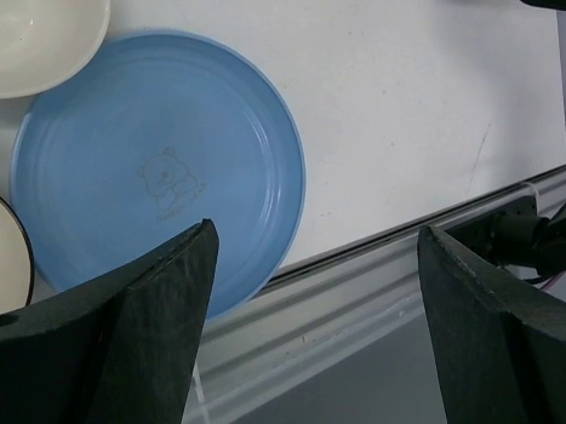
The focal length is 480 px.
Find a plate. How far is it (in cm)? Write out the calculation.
Pixel: (170, 136)
Edges: (16, 143), (303, 194)
Span in pixels = sqrt((303 - 16)**2 + (194 - 143)**2) = 291 px
True span ~ 19.7 cm
Distance from the camera = focal length * true span / span in pixels = 480 * 19.7 / 291 = 32.5 cm
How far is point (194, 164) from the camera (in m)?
0.35
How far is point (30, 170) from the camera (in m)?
0.27
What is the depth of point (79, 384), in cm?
7.2
